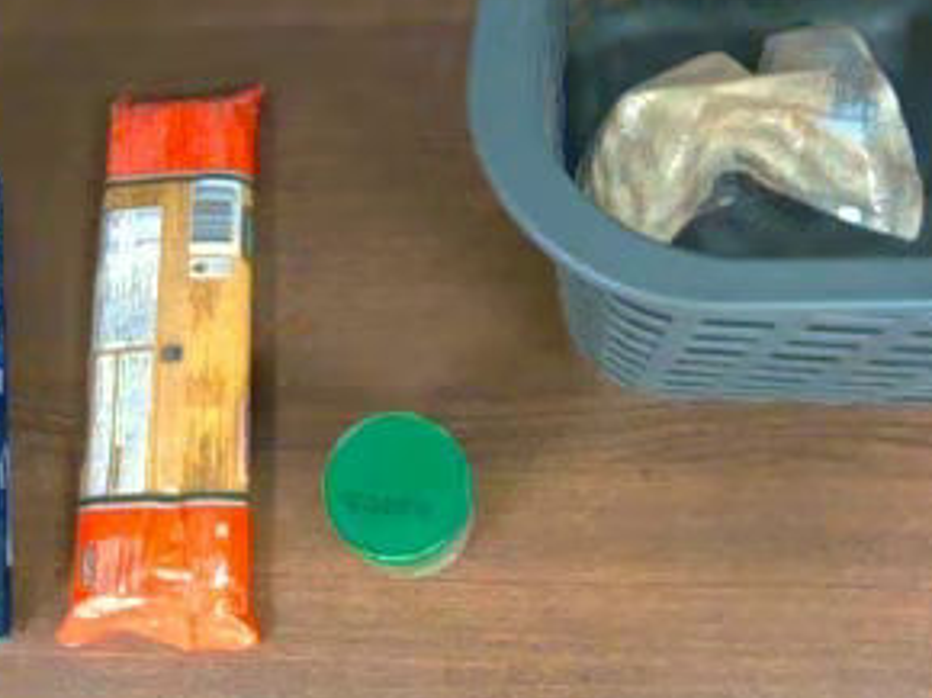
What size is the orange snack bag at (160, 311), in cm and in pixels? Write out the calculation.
Real size ≈ 29.3 cm
Endpoints: (157, 638), (163, 101)
Size in pixels = √((163 − 157)² + (638 − 101)²) = 537 px
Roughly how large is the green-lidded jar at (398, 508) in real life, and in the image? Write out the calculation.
Real size ≈ 7.0 cm
Endpoints: (398, 413), (398, 574)
Size in pixels = 574 − 413 = 161 px
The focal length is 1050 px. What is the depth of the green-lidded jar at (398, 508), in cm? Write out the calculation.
Depth = focal length × real size / size in pixels = 1050 × 7.0 / 161 = 45.7 cm
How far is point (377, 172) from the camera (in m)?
0.607
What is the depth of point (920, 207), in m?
0.514
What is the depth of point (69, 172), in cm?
62.4
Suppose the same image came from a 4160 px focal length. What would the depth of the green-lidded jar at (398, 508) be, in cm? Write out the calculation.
Depth = focal length × real size / size in pixels = 4160 × 7.0 / 161 = 180.9 cm
